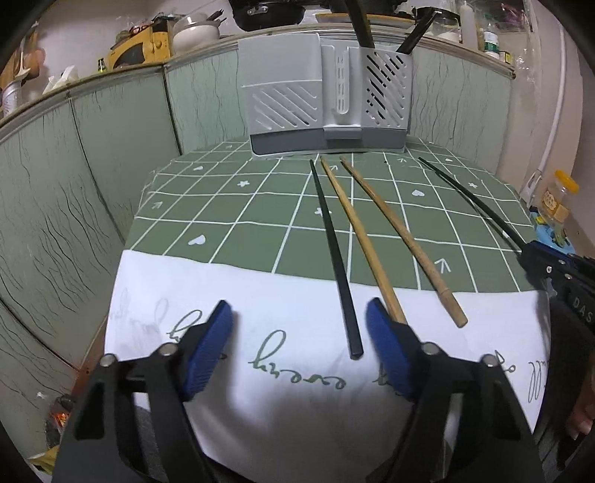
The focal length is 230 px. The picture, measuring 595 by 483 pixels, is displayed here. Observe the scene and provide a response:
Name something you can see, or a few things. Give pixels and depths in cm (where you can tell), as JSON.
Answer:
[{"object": "green panelled wall", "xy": [111, 148]}, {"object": "green checked tablecloth", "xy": [231, 207], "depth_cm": 21.3}, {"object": "black chopstick", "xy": [334, 253], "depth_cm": 15.8}, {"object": "grey utensil holder", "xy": [327, 93], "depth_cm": 25.0}]

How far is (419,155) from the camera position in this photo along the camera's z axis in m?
0.312

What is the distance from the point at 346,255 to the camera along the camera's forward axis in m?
0.157

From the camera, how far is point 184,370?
0.064 meters

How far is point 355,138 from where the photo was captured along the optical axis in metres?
0.290

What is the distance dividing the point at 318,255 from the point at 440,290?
8.7cm

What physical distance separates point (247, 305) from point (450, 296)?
12.6 cm

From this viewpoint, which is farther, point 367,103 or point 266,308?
point 367,103

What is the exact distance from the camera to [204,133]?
779 millimetres

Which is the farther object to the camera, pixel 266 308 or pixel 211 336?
pixel 266 308

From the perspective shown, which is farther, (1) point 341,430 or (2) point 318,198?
(2) point 318,198

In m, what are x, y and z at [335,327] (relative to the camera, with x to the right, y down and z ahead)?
(0.020, 0.043, 0.117)

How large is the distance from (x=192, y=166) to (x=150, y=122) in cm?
60.6

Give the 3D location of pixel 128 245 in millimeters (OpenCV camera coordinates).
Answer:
(-168, -2, 182)

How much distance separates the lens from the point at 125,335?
0.116 meters

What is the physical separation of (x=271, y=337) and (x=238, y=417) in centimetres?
4.7

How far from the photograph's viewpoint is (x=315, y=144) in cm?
29.8

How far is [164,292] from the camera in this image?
138mm
